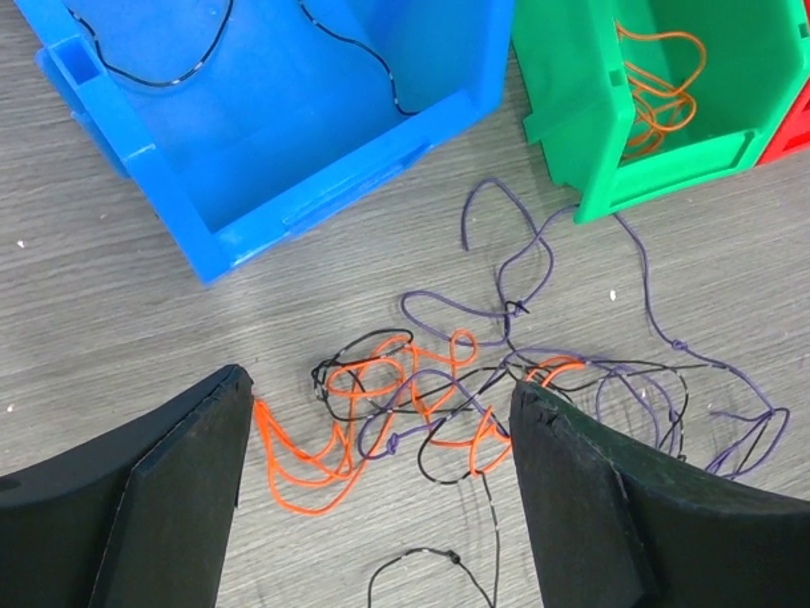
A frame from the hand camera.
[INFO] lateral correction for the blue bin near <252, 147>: Left.
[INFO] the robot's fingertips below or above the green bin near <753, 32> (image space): Below.
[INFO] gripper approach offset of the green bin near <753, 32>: 24.1 cm.
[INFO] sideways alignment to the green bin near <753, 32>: Right: 20.4 cm.
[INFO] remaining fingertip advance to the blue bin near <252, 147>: 16.1 cm.
